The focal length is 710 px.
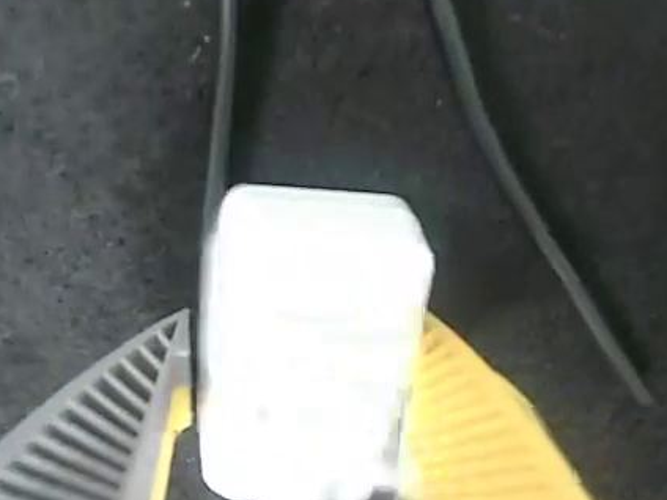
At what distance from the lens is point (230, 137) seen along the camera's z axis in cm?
10.8

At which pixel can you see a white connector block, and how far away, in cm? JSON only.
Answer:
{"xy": [312, 263], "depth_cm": 9.6}

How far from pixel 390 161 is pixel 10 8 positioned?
0.199 feet

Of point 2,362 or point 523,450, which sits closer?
point 523,450

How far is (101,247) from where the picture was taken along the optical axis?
115 millimetres

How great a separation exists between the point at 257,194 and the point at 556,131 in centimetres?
4.6

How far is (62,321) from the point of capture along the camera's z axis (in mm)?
120

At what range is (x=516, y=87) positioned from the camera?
0.108 m

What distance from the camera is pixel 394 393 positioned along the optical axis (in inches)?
4.15

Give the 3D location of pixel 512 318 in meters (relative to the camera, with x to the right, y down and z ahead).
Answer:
(0.030, 0.011, 0.125)

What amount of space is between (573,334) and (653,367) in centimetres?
1.6

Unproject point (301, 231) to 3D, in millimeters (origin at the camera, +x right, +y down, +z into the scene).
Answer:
(-4, -2, 97)

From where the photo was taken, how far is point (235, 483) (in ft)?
0.367

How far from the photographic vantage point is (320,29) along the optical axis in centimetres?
10.2

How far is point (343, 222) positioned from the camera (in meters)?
0.100

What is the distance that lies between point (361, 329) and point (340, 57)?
0.039 metres
